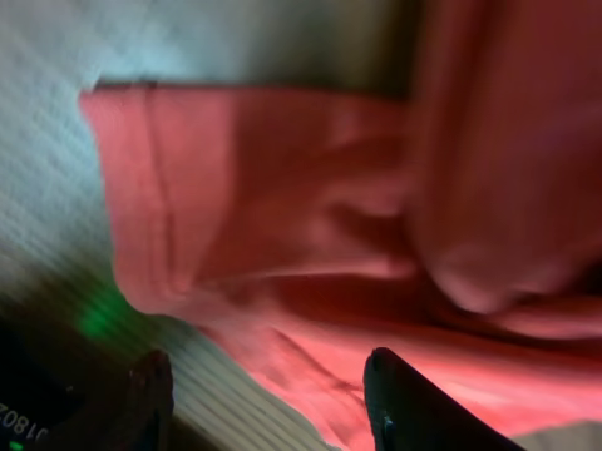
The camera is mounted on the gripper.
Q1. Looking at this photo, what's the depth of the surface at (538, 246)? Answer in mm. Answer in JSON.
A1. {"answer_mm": 96}

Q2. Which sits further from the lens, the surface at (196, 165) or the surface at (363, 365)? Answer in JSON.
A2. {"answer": "surface at (363, 365)"}

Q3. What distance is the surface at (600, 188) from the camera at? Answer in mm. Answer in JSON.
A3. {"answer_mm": 90}

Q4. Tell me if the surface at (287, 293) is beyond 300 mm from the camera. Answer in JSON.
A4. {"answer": false}

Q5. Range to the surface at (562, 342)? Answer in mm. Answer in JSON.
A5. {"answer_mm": 108}

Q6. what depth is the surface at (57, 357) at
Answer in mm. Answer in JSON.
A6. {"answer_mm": 143}

